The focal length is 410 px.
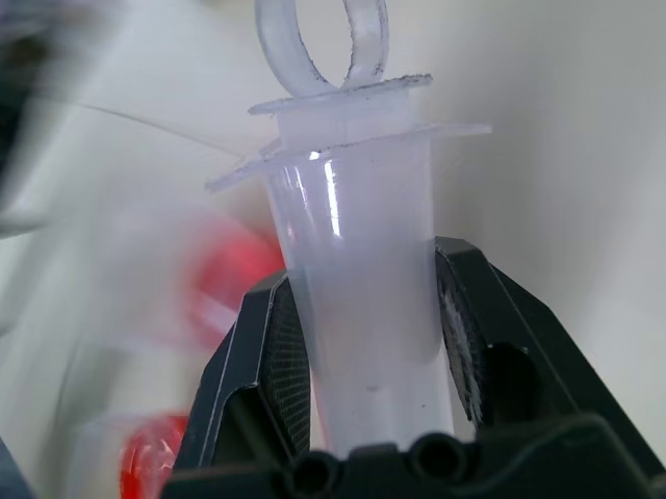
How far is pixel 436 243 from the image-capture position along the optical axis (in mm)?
90

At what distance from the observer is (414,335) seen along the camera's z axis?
8.8 centimetres

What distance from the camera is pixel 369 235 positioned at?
79 millimetres

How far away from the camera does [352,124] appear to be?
76 mm

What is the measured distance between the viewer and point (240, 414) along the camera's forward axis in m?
0.060

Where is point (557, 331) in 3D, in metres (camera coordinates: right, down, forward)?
(0.036, 0.013, 0.063)

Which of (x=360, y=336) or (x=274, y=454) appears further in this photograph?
(x=360, y=336)

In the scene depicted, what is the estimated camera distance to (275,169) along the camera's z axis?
0.080 metres

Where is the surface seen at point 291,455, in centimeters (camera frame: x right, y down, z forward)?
(-0.6, 3.4, 6.6)

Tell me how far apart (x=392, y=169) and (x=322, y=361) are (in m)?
0.044

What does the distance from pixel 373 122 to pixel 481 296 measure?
37 mm

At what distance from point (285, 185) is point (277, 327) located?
0.027 metres

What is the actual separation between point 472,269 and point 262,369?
0.042 m

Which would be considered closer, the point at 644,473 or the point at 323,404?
the point at 644,473

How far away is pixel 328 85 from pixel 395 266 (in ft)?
0.124

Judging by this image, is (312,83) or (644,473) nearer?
(644,473)

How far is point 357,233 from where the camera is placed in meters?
0.079

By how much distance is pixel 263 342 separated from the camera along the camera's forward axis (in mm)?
68

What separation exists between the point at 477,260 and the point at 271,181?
43 millimetres

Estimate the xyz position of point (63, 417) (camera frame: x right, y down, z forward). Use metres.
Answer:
(-0.238, 0.152, 0.366)

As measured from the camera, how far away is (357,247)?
3.15 inches
